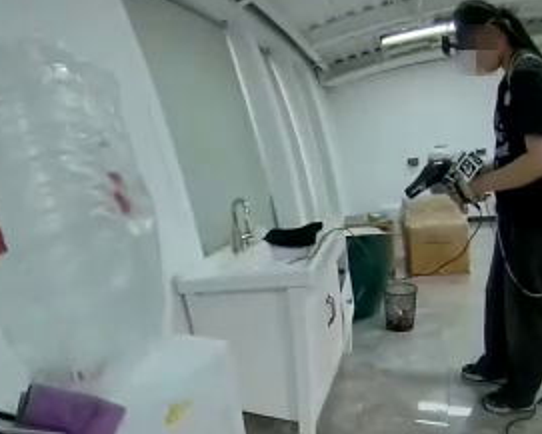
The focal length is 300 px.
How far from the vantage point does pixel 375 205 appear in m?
4.766

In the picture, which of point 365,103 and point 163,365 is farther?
point 365,103

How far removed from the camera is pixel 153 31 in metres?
1.671

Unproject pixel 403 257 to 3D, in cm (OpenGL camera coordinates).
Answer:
(144.6, -37.1, -351.6)

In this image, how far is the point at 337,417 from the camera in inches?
50.66

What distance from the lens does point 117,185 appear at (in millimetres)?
346

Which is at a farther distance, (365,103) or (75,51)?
(365,103)

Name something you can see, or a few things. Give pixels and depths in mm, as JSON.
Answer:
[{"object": "cloth", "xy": [61, 427], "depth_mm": 195}, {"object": "bottle", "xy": [49, 227], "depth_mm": 267}, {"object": "white cabinet", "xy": [283, 309], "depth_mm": 1008}, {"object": "dispenser", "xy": [189, 389], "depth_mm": 343}]

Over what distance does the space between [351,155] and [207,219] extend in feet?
11.824

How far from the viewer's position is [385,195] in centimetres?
474.6

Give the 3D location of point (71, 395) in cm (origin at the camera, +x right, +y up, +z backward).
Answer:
(-18.7, -17.4, -21.6)

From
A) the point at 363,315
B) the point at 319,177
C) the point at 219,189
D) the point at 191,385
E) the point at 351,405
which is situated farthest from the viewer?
the point at 319,177

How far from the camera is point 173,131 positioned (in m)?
1.553

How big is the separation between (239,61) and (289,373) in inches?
100.50

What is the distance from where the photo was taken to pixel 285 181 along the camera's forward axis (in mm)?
2758

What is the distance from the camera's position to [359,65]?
15.344ft

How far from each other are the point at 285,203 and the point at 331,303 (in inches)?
60.14

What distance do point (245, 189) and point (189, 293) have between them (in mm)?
1205
